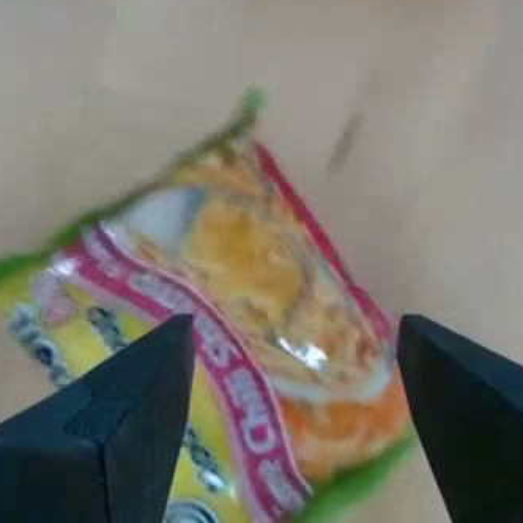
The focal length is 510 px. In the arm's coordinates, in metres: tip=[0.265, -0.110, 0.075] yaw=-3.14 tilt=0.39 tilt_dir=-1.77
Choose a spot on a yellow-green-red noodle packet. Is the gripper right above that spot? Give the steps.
Yellow-green-red noodle packet: at (229, 334)
Going straight down, the gripper lands at: (268, 312)
Error right in the picture ≈ -0.012 m
Error up in the picture ≈ -0.007 m
Picture right, in the arm's axes = (cos(yaw), sin(yaw)) = (cos(-3.14), sin(-3.14)) = (-1.000, -0.002)
Picture up, in the arm's axes = (-sin(yaw), cos(yaw)) = (0.002, -1.000)
Move = error right × picture right + error up × picture up = -0.012 × (-1.000, -0.002) + (-0.007) × (0.002, -1.000) = (0.012, 0.007) m
Goal = tip + move = (0.265, -0.110) + (0.012, 0.007) = (0.277, -0.103) m
Distance to move = √(0.012² + 0.007²) = 0.014 m
Lined up (within 0.02 m)? 0.014 < 0.02, so yes
